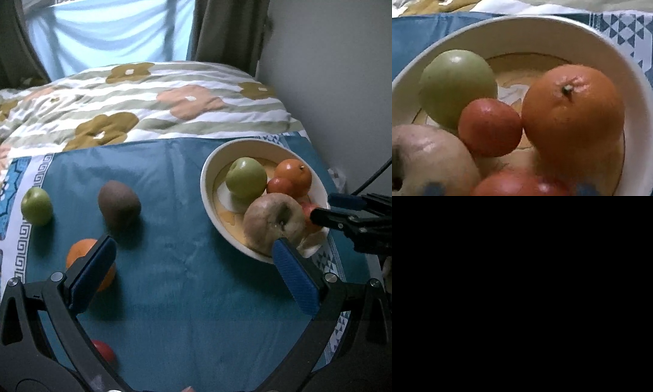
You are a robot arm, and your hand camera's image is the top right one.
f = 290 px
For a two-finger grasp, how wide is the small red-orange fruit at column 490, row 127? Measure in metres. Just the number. 0.036
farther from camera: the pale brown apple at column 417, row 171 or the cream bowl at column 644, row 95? cream bowl
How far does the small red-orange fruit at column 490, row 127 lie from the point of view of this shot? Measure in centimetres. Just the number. 15.6
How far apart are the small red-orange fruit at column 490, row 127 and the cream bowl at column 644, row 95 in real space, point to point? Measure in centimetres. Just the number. 9.1
